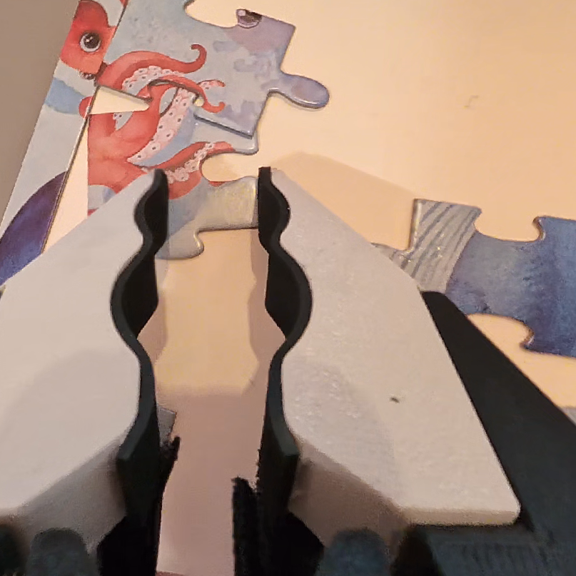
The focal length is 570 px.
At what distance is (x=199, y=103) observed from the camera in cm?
15.3

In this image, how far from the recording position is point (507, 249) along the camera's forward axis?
0.511 feet

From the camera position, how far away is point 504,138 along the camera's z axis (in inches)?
6.20

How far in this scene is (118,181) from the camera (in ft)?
0.494

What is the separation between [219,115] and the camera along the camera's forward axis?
153 mm

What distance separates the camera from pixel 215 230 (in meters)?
0.152
